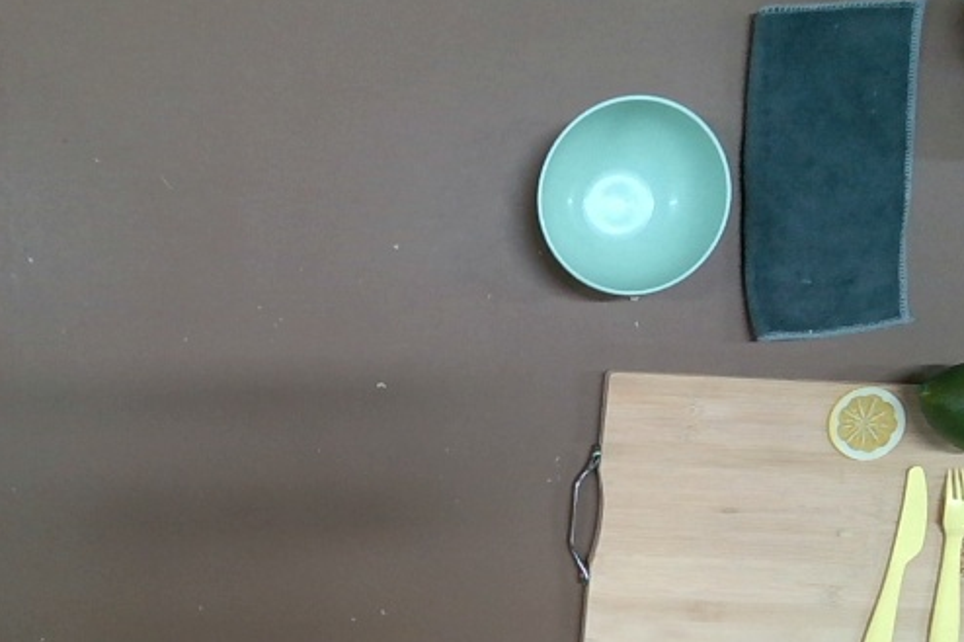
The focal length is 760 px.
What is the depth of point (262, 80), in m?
0.558
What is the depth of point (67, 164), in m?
0.574
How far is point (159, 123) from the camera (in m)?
0.566
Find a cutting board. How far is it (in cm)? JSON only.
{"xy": [744, 539], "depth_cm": 61.0}
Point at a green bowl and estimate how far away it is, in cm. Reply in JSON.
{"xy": [635, 184], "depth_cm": 55.9}
